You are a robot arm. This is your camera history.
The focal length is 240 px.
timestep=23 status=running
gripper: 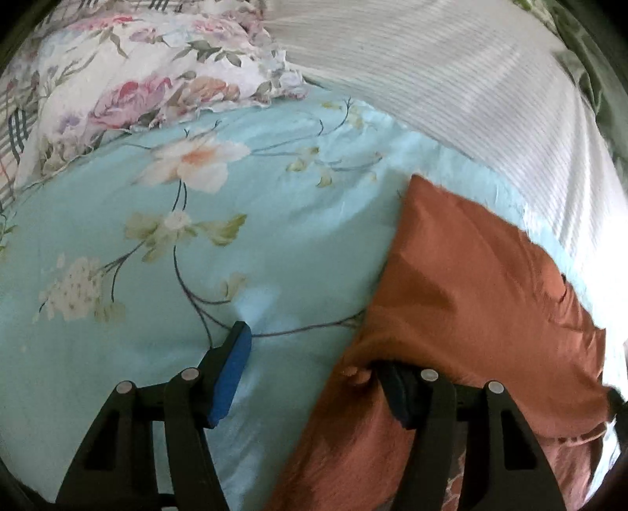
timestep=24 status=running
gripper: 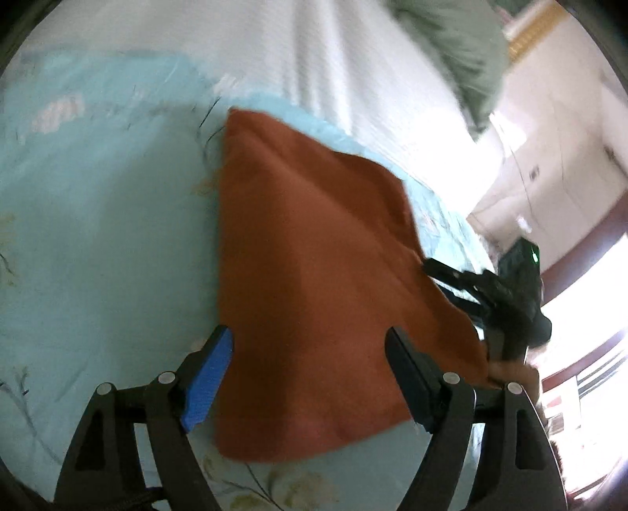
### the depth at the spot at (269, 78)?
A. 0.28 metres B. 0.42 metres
A

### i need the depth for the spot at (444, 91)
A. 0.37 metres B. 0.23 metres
A

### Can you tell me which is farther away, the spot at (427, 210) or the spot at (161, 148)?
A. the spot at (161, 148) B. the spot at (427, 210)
B

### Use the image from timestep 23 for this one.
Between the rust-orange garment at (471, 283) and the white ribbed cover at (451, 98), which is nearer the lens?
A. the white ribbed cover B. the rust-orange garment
B

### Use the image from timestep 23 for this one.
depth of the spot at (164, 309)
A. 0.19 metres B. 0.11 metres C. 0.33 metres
B

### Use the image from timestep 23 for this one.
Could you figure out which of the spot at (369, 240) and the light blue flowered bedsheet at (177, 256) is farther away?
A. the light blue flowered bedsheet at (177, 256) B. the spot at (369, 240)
B

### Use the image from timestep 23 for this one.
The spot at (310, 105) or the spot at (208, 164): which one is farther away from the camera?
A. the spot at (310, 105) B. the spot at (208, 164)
A

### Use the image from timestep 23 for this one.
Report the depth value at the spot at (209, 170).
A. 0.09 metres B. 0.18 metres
B

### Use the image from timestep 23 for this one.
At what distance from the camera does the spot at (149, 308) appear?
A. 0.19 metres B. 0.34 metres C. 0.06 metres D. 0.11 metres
D

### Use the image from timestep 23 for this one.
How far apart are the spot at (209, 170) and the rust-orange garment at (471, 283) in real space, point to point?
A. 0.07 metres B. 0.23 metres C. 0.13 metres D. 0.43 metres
B

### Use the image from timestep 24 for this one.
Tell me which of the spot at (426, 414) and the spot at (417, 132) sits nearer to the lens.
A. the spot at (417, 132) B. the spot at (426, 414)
B

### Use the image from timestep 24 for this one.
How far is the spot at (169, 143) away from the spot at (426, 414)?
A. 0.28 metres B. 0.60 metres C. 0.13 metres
A

